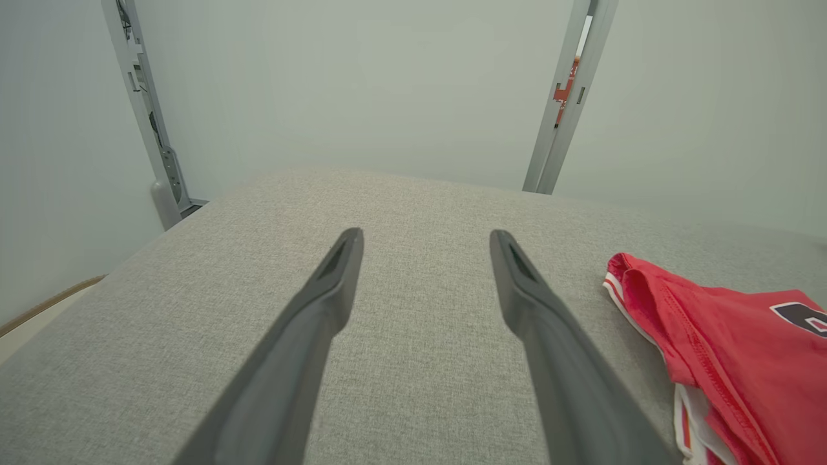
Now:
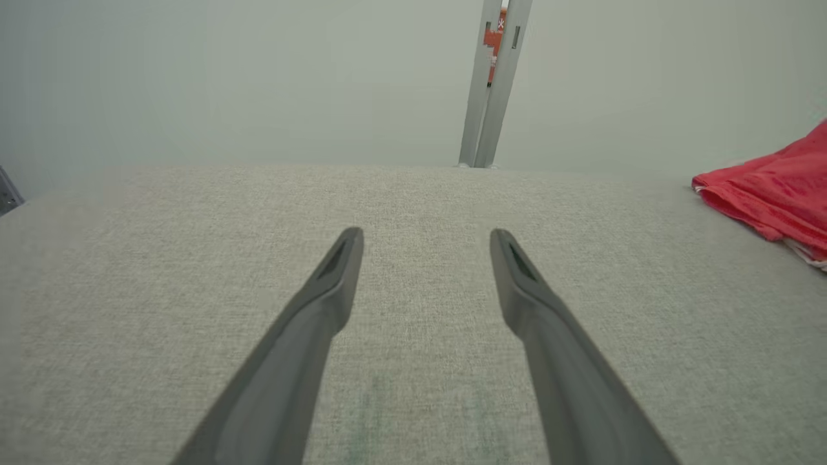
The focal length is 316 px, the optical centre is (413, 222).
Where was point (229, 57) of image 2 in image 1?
[357, 96]
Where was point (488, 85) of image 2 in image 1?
[555, 126]
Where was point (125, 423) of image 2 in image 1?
[363, 284]
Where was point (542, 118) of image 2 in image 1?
[599, 160]
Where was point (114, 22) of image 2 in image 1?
[282, 65]
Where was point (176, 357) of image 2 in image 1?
[379, 263]
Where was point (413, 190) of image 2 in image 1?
[495, 201]
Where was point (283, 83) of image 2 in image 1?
[393, 118]
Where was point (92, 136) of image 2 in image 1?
[245, 143]
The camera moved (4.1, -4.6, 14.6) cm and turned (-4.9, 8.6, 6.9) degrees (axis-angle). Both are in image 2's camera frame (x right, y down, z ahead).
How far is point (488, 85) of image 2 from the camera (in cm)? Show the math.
Same point in image 1: (555, 126)
Lens distortion: small
Without the rotation = (555, 126) rotated by (4.9, -8.6, -6.9) degrees = (491, 88)
Disparity in x = 491 - 488 = 3 px, too small to triangulate
Estimated depth ~ 59.4 cm
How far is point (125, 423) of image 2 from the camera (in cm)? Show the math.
Same point in image 1: (363, 284)
Lens distortion: too large to triangulate
Estimated depth ~ 12.4 cm
